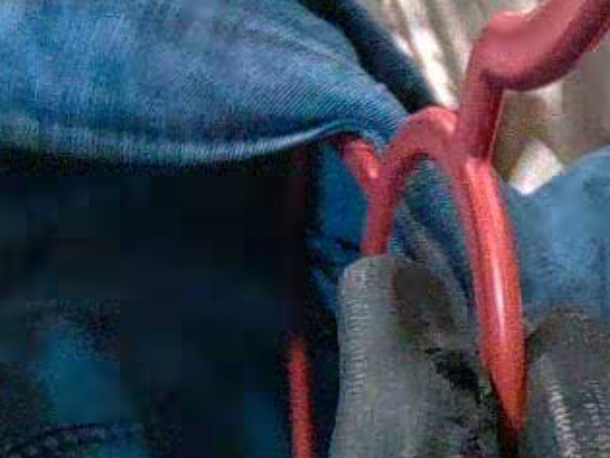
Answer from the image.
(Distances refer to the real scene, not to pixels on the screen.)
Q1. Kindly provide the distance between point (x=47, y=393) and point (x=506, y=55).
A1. 211 mm

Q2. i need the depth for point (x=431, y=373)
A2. 71 mm

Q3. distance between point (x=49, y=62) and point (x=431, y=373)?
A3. 142 mm

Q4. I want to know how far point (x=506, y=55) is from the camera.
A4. 76 mm

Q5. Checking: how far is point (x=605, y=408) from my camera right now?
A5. 65 mm

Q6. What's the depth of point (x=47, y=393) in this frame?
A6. 251 mm

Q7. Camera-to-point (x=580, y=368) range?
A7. 71 mm

